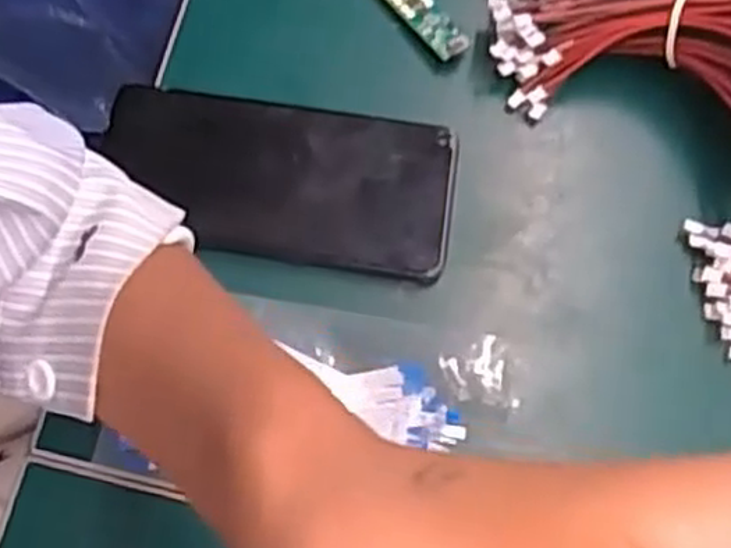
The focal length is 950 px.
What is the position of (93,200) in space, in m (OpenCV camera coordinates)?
(-0.087, -0.023, 0.296)

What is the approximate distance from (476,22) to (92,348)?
266 millimetres

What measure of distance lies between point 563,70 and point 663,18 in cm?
4.6

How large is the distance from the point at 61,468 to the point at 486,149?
0.225m

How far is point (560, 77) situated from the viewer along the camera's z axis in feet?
1.393

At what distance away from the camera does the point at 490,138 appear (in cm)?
43.3

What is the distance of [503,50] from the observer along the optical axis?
419 millimetres

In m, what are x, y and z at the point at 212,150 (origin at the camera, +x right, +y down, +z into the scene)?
(-0.068, -0.054, 0.410)

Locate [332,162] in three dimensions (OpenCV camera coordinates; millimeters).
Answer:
(-15, -49, 411)

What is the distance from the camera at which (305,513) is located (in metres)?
0.153

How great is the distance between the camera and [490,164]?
427mm

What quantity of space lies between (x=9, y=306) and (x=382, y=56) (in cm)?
21.6

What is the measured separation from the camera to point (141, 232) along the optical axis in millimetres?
291

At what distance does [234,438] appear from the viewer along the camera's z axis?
0.179 m

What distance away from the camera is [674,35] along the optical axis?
40.8cm

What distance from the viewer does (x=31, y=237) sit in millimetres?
284

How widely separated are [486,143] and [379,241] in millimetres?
75

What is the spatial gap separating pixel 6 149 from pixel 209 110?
0.152 m
